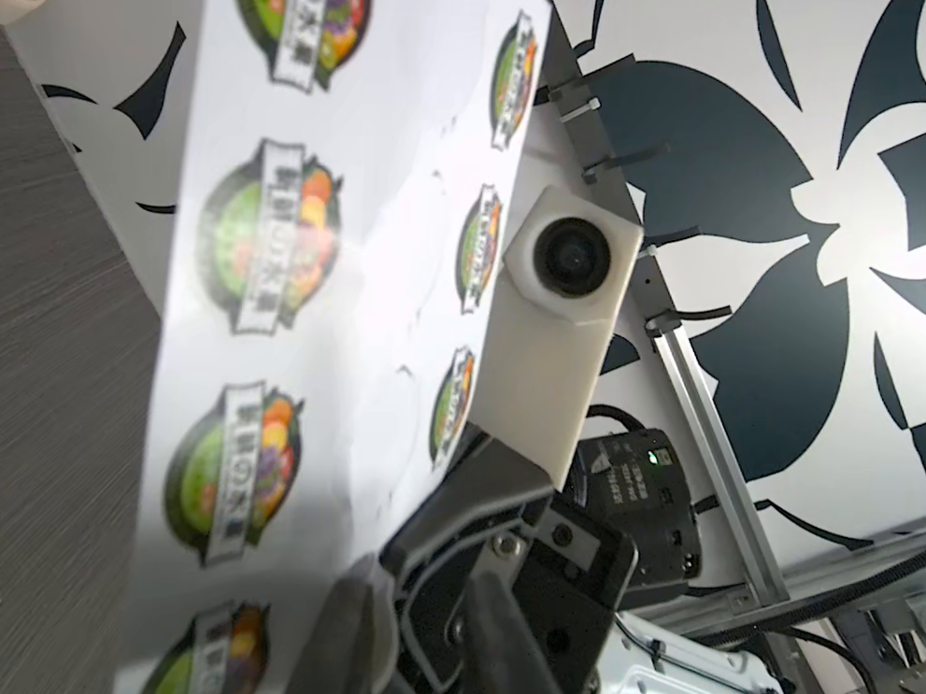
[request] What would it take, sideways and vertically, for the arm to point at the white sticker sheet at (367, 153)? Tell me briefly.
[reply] Approximately 5 millimetres to the left and 62 millimetres up.
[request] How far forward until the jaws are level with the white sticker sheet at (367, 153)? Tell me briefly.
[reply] About 17 millimetres, forward only.
